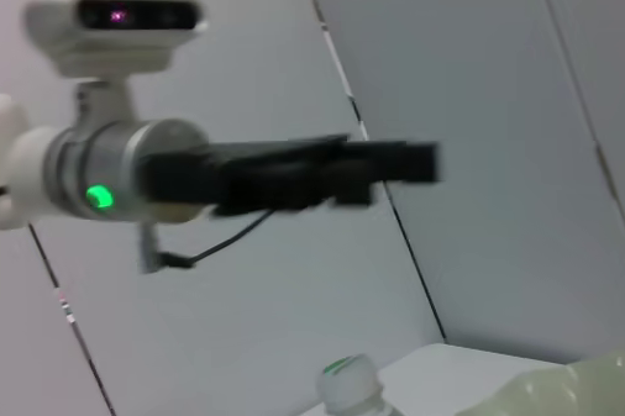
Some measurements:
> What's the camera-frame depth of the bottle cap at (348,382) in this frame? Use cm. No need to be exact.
approx. 38 cm
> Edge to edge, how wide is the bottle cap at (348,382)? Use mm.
approx. 32 mm
